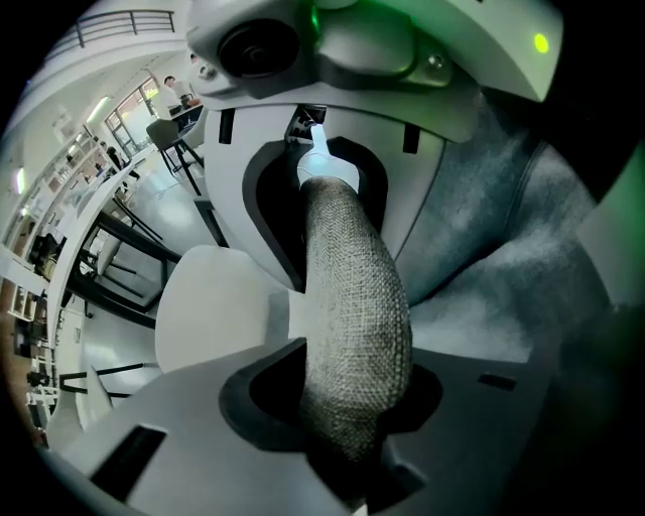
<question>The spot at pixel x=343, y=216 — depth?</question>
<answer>71 millimetres</answer>
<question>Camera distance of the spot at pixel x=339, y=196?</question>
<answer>78 millimetres</answer>
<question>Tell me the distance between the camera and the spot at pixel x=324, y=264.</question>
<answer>68 millimetres</answer>
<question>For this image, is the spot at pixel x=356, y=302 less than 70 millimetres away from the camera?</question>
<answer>Yep</answer>
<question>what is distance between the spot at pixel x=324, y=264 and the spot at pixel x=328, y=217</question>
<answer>24 millimetres</answer>
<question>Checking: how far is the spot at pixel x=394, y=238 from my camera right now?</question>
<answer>65 millimetres</answer>
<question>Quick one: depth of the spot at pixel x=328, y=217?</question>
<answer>74 millimetres</answer>
